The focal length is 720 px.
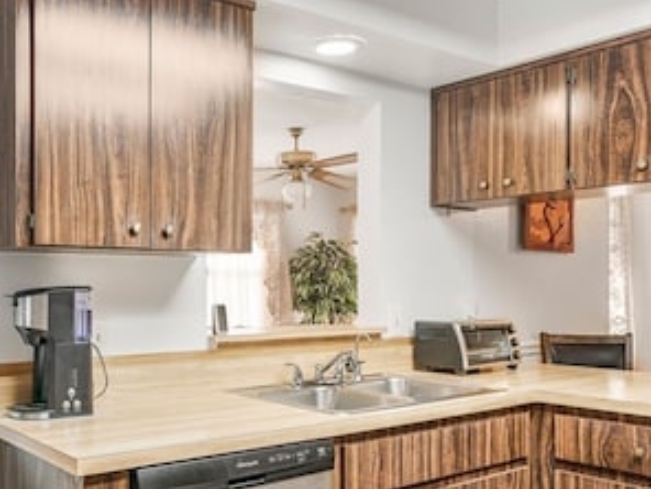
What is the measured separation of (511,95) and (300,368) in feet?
4.75

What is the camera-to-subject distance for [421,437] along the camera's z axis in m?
2.24

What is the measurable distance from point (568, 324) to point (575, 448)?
1.54 metres

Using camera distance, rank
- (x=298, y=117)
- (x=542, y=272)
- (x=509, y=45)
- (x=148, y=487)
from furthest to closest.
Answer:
(x=298, y=117) → (x=542, y=272) → (x=509, y=45) → (x=148, y=487)

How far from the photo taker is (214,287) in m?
6.52

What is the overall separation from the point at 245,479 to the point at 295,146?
382 centimetres

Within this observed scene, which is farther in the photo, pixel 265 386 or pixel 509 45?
pixel 509 45

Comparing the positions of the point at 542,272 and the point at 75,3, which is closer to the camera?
the point at 75,3

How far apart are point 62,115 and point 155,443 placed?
902 millimetres

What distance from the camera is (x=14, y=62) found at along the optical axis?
70.5 inches

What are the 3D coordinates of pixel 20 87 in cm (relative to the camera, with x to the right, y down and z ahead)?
(-79, -41, 178)

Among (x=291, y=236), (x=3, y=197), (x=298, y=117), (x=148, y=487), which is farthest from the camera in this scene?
(x=291, y=236)

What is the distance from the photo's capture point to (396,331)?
10.7 ft

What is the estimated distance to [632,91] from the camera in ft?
9.55

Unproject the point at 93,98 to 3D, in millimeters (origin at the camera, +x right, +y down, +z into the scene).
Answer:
(-636, -402, 1923)

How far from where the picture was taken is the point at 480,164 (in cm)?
334

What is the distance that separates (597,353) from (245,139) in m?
2.14

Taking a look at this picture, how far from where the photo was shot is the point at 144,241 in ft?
6.58

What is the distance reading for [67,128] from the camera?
6.10 feet

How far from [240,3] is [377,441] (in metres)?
1.40

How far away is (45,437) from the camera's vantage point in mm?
1619

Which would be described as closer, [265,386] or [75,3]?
[75,3]

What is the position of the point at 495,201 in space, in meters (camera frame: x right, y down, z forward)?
(0.71, -0.18, 3.39)
